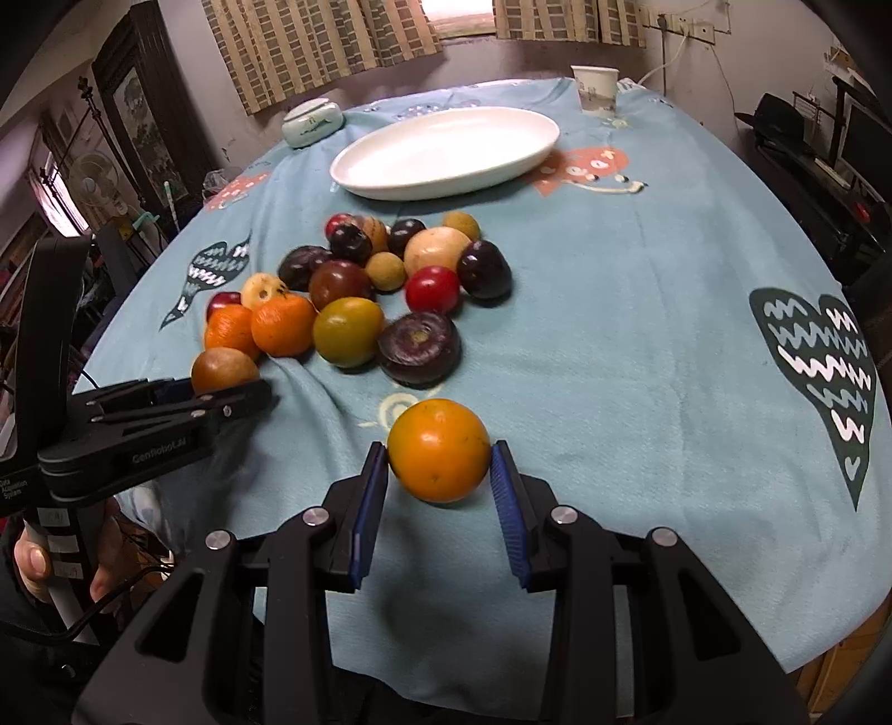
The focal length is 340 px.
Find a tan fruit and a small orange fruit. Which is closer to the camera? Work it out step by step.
Tan fruit: pixel (385, 267), depth ~ 21.6 cm
Small orange fruit: pixel (438, 444), depth ~ 11.0 cm
Compare the depths: 11.0 < 21.6
Answer: small orange fruit
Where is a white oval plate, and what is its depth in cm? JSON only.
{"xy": [460, 149], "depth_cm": 34.8}
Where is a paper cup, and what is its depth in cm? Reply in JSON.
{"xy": [599, 89], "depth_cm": 33.5}
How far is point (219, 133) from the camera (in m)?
1.16
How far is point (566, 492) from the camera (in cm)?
12.9
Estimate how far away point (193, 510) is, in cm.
15.6
